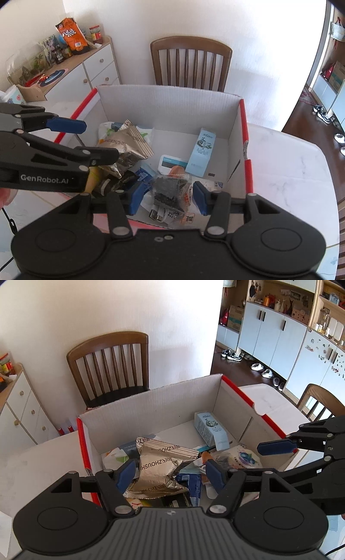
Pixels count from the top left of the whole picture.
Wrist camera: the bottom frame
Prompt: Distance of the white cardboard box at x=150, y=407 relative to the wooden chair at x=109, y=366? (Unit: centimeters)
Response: 74 cm

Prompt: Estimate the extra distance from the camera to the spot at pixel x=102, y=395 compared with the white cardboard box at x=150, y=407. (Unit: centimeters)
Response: 66 cm

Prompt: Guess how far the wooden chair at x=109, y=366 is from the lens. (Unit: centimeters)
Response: 87 cm

